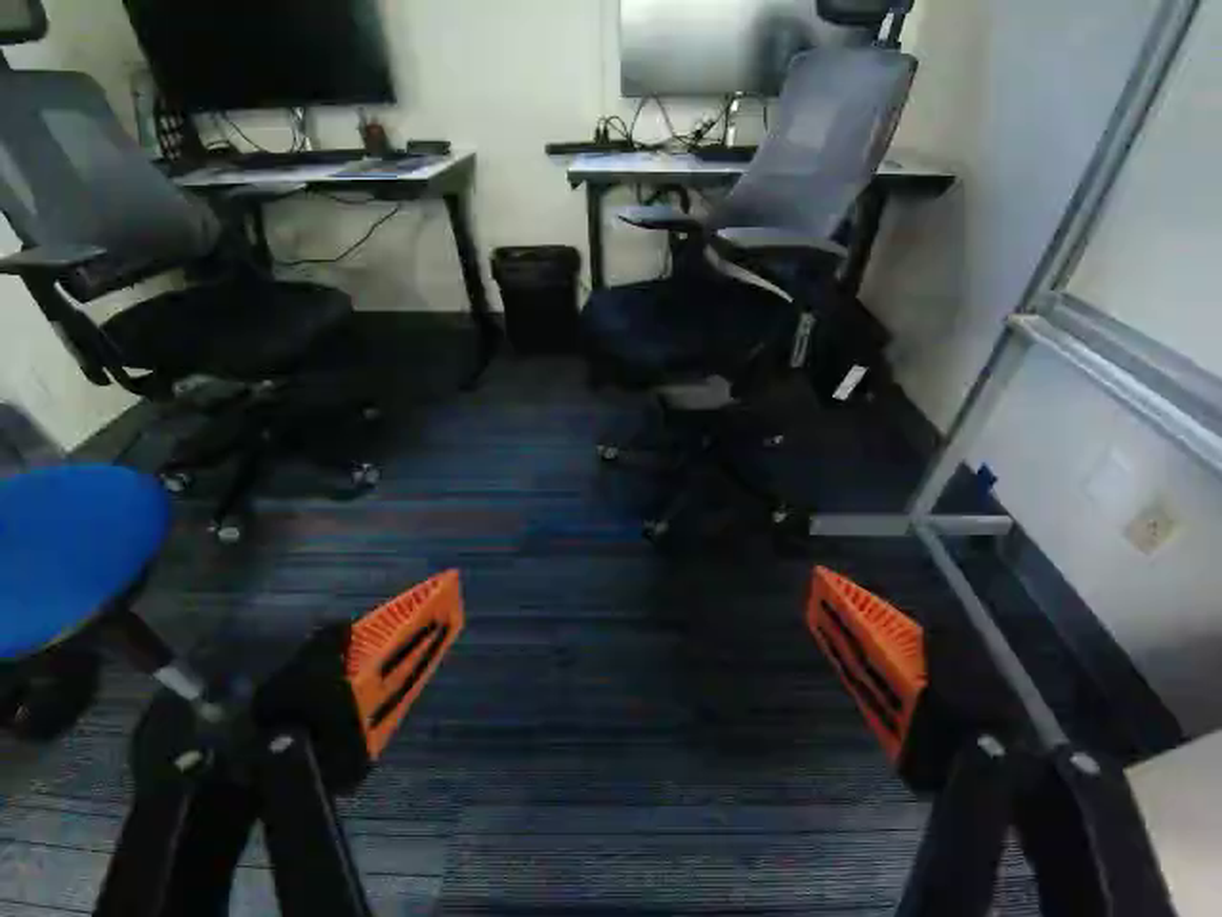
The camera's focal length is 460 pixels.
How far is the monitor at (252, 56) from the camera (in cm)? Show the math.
Physical size ≈ 82.9 cm
Edge pixels: (147, 56), (386, 56)
Apparent size = 386 - 147 = 239 px
Distance = focal length × physical size / apparent size = 460 × 82.9 / 239 = 159.6 cm
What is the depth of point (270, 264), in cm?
142.9
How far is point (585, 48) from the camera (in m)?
1.650
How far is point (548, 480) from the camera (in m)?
1.475
